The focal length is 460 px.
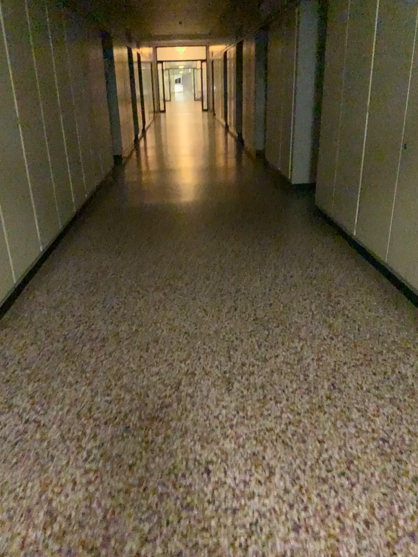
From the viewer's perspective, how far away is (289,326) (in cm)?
280

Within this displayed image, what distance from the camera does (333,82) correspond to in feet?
13.7

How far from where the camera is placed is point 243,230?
4586 millimetres

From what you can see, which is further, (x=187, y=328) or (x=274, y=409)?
(x=187, y=328)

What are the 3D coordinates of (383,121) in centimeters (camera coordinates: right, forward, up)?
(120, 318, 103)

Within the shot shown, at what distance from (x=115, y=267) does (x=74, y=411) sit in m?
1.79

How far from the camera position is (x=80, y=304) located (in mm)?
3158

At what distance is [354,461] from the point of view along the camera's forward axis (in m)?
1.79

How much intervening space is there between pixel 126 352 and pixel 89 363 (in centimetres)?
21

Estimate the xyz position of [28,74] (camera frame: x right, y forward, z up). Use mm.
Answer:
(-1386, 3568, 1531)

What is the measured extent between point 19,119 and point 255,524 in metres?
3.01

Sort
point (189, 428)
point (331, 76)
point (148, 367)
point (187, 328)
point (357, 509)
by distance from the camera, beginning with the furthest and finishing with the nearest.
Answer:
point (331, 76) → point (187, 328) → point (148, 367) → point (189, 428) → point (357, 509)

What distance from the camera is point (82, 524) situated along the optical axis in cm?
157

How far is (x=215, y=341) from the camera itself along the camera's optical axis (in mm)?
2678

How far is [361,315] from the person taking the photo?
9.47 feet

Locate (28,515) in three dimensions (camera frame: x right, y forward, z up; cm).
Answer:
(-62, 161, -84)

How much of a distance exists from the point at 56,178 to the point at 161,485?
320 centimetres

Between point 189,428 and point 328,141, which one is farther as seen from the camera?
point 328,141

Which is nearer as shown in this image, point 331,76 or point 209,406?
point 209,406

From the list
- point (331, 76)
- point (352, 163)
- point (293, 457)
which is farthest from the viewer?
point (331, 76)

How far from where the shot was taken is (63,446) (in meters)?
1.92

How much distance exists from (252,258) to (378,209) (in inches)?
42.2

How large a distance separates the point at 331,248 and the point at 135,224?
2.06 meters
